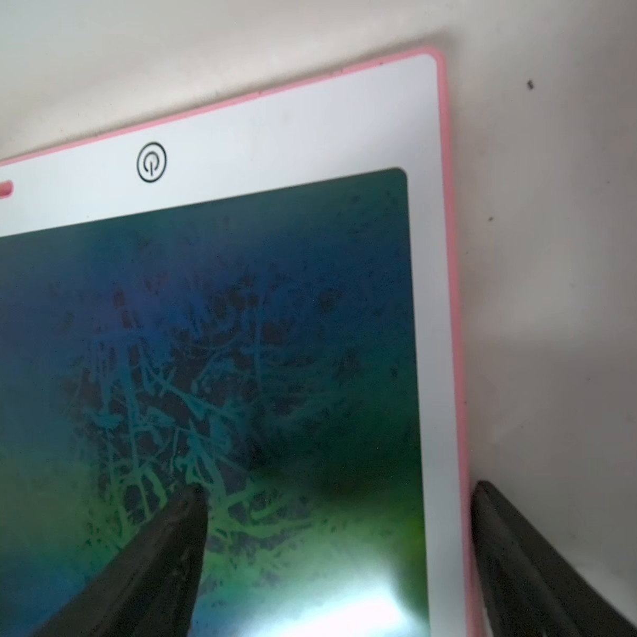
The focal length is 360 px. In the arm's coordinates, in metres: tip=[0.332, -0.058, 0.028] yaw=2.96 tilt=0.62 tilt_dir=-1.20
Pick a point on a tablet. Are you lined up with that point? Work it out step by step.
Tablet: at (221, 330)
Where the gripper would land if lowered vertically: (344, 507)
Gap right in the picture ≈ -0.039 m
Gap up in the picture ≈ 0.045 m
Picture right, in the arm's axes = (cos(yaw), sin(yaw)) = (cos(2.96), sin(2.96)) = (-0.984, 0.181)
Picture up, in the arm's axes = (-sin(yaw), cos(yaw)) = (-0.181, -0.984)
Move = gap right × picture right + gap up × picture up = -0.039 × (-0.984, 0.181) + 0.045 × (-0.181, -0.984) = (0.030, -0.051) m
Goal = tip + move = (0.332, -0.058) + (0.030, -0.051) = (0.362, -0.109) m
Length of the move = √(0.030² + (-0.051)²) = 0.059 m
Lined up (within 0.02 m)? 0.059 ≥ 0.02, so no
